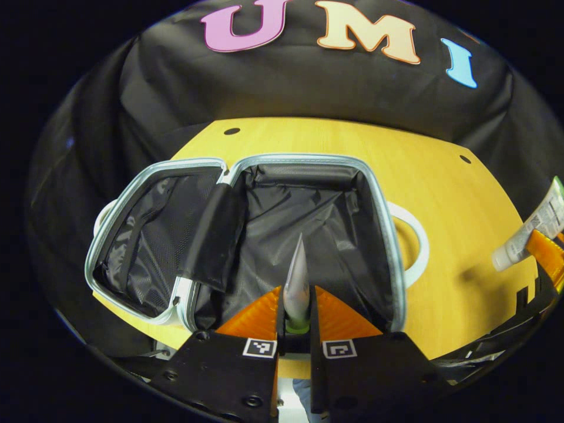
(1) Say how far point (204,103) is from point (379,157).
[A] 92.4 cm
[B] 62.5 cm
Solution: [B] 62.5 cm
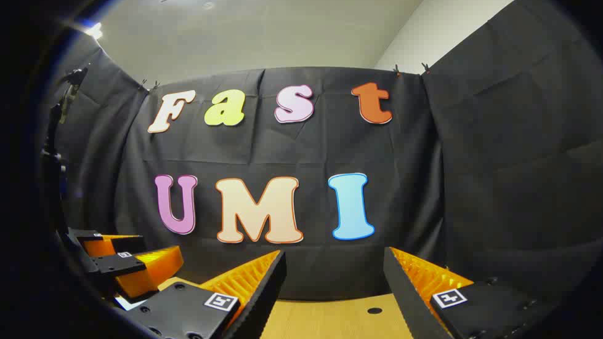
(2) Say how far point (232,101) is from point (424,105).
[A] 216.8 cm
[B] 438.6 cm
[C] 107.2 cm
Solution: [C] 107.2 cm
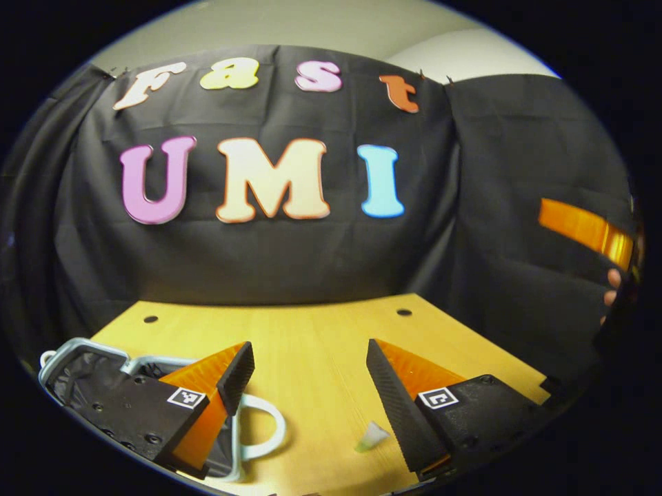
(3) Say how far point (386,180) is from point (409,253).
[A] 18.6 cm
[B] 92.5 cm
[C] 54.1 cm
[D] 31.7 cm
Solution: [D] 31.7 cm
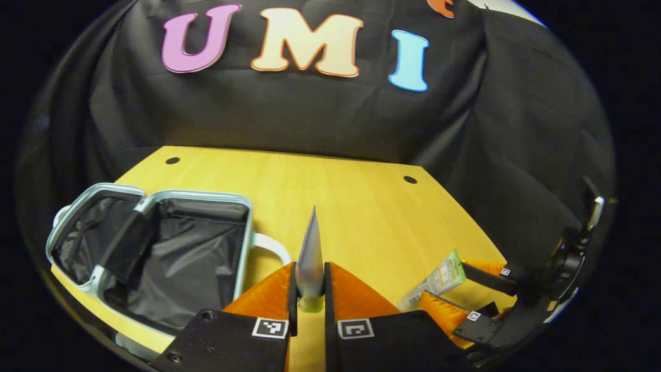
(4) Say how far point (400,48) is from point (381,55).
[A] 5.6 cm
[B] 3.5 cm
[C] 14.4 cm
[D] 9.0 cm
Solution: [D] 9.0 cm
